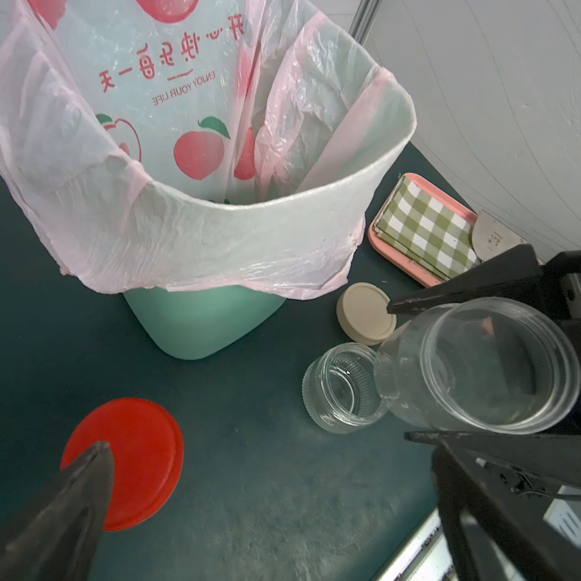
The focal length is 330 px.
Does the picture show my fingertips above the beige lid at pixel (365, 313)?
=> Nope
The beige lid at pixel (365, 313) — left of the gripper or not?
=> Nope
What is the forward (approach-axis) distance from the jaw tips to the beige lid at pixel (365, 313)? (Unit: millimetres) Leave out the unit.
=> 303
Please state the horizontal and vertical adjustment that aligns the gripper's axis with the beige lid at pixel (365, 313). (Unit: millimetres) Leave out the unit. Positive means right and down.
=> 124, 142
